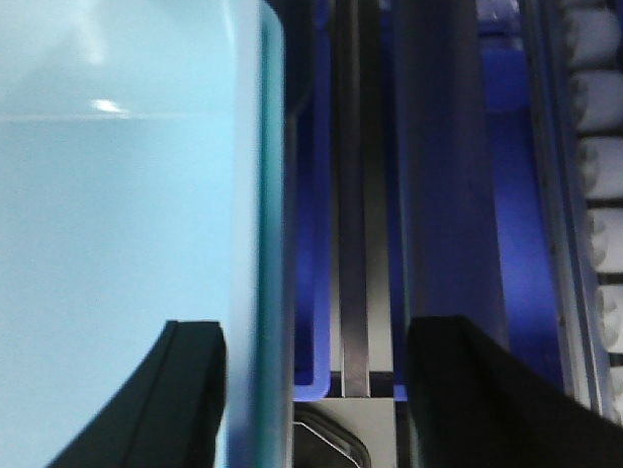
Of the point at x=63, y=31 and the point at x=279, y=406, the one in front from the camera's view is the point at x=279, y=406.
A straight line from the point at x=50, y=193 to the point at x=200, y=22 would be 100 mm long.
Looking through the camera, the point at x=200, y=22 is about 207 mm away.
